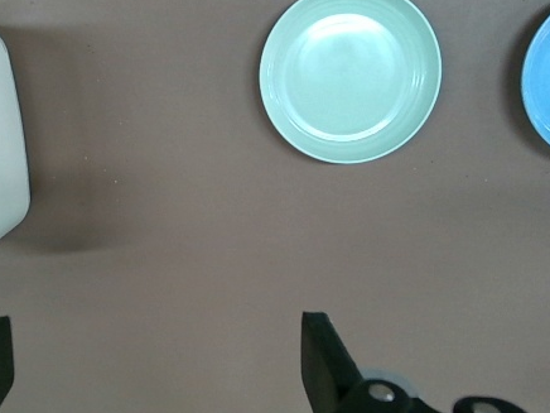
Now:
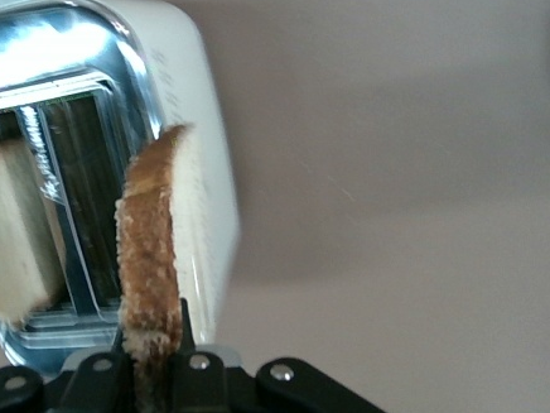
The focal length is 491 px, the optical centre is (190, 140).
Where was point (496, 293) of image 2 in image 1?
[220, 264]
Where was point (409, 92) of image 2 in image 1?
[159, 109]
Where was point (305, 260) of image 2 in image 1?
[85, 234]
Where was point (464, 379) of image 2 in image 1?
[200, 332]
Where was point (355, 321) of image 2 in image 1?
[121, 285]
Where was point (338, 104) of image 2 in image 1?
[111, 114]
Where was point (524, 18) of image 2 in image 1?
[232, 65]
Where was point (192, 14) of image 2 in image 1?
[4, 36]
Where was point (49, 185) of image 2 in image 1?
out of view
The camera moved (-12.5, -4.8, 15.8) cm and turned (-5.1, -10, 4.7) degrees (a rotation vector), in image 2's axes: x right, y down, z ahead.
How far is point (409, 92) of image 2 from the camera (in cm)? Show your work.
Same point in image 1: (159, 109)
Lens distortion: small
Corrected for the turn = (159, 109) rotated by (5.1, 10, -4.7) degrees = (241, 64)
Parallax in x = 241 − 409 = -168 px
Pixels from centre = 241 − 190 = 51 px
Depth = (focal length × move right − pixels from centre × move ahead) / parallax = (491 × (-12.5) − 51 × 15.8) / (-168) = (-6137.5 − 805.8) / (-168) = -6943.3 / (-168) = 41.3 cm
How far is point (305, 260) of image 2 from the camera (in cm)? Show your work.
Same point in image 1: (85, 234)
Lens distortion: small
Corrected for the turn = (85, 234) rotated by (5.1, 10, -4.7) degrees = (179, 192)
Parallax in x = 179 − 305 = -126 px
Pixels from centre = 179 − 190 = -11 px
Depth = (focal length × move right − pixels from centre × move ahead) / parallax = (491 × (-12.5) − (-11) × 15.8) / (-126) = (-6137.5 − (-173.8)) / (-126) = -5963.7 / (-126) = 47.3 cm
